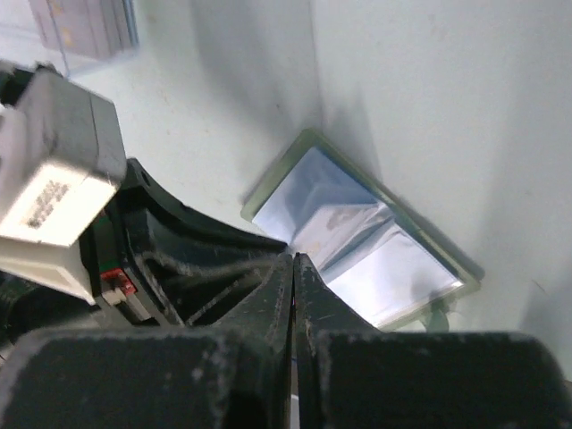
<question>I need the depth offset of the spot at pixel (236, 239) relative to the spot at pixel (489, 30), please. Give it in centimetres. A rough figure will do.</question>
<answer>4 centimetres</answer>
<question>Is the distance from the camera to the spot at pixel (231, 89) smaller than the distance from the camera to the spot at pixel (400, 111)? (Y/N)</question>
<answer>N</answer>
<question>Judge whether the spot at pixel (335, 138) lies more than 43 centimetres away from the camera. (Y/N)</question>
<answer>N</answer>
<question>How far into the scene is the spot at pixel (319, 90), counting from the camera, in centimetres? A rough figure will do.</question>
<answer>24 centimetres</answer>
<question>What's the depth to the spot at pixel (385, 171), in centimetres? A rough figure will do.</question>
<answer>25 centimetres</answer>
